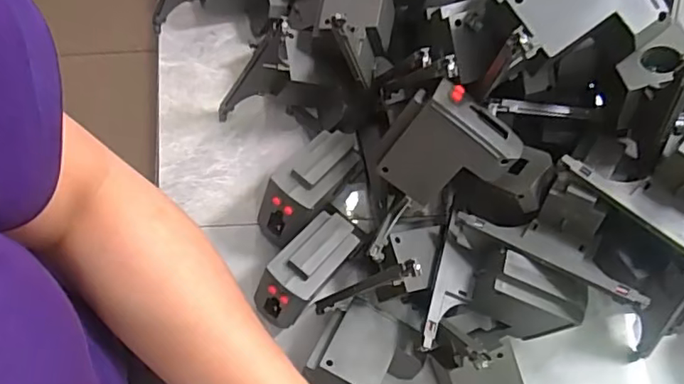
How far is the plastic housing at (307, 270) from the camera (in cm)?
45.7
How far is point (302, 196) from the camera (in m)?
0.447
